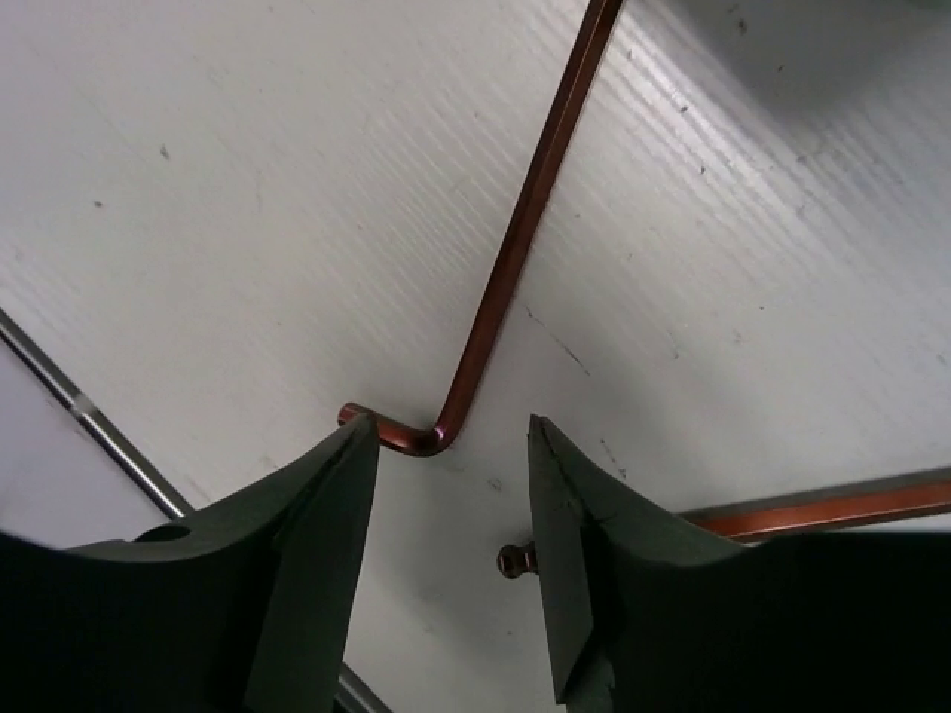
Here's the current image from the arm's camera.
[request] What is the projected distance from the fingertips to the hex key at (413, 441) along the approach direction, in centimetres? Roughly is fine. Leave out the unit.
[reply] 2
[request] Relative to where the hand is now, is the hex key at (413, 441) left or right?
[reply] left
